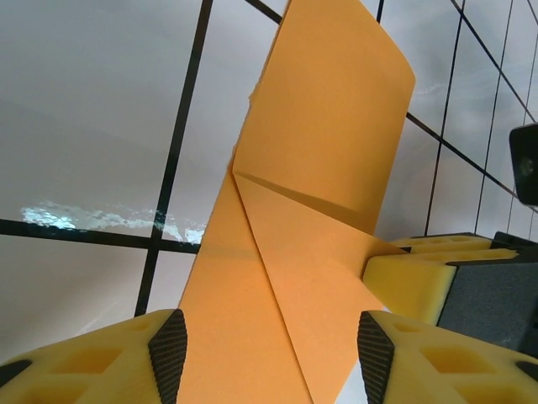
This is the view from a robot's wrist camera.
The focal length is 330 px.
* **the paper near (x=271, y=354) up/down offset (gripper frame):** 58 mm down
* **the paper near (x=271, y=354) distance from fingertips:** 69 mm
